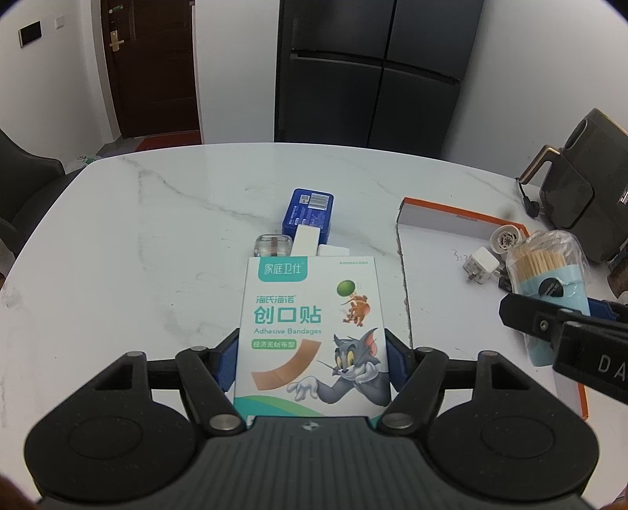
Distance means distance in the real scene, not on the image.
How far is the spot at pixel (385, 22) located from the spot at pixel (359, 173)?
~37 inches
Which has the lower depth value, the spot at pixel (127, 145) or the spot at pixel (547, 325)?
The spot at pixel (547, 325).
Which is the more distant of the spot at pixel (339, 329) and the spot at pixel (385, 22)?
That's the spot at pixel (385, 22).
Work out how far the spot at pixel (167, 89) is from the spot at pixel (549, 236).
Just about 94 inches.
Where along the depth axis is the spot at pixel (167, 89), counting from the camera?
Somewhere near 66 inches.
Assess if the spot at pixel (359, 173) is at a larger distance from the camera than the spot at pixel (549, 236).
yes
